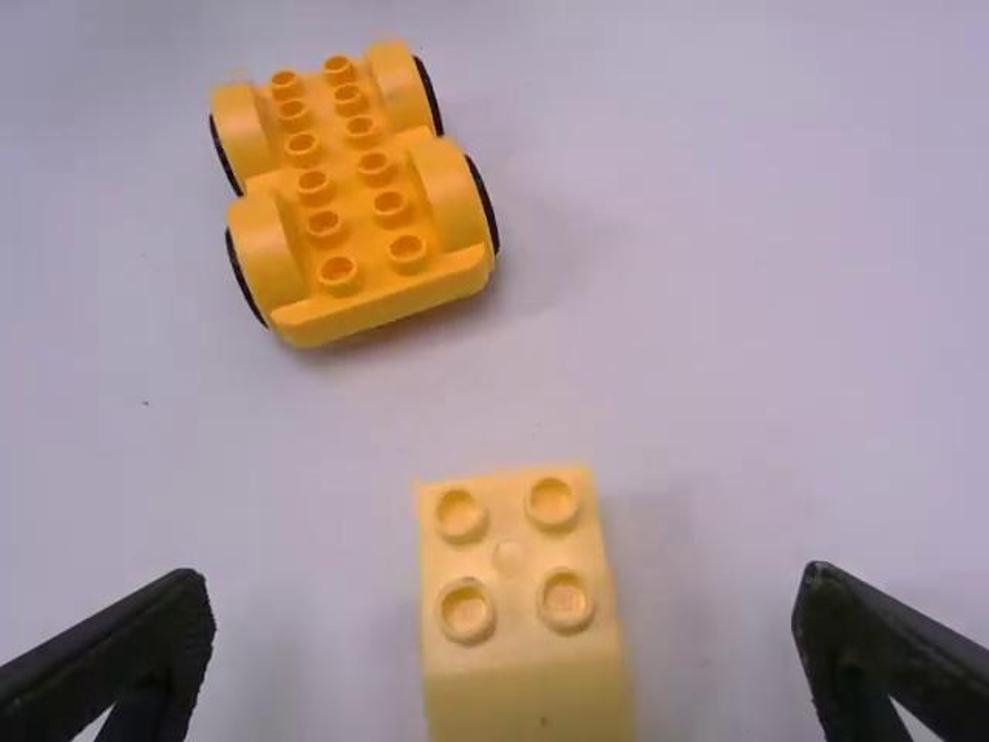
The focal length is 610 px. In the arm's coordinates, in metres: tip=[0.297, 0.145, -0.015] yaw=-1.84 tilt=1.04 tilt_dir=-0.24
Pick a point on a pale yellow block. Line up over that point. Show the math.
Pale yellow block: pixel (518, 558)
Where the gripper would land: (500, 600)
Offset right in the picture ≈ 0.003 m
Offset up in the picture ≈ 0.007 m
Picture right, in the arm's axes = (cos(yaw), sin(yaw)) = (cos(-1.84), sin(-1.84)) = (-0.266, -0.964)
Picture up, in the arm's axes = (-sin(yaw), cos(yaw)) = (0.964, -0.266)
Move = offset right × picture right + offset up × picture up = 0.003 × (-0.266, -0.964) + 0.007 × (0.964, -0.266) = (0.006, -0.005) m
Goal = tip + move = (0.297, 0.145) + (0.006, -0.005) = (0.303, 0.140) m
Length of the move = √(0.006² + (-0.005)²) = 0.008 m
Lined up before the move (within 0.02 m)? 0.008 < 0.02, so yes
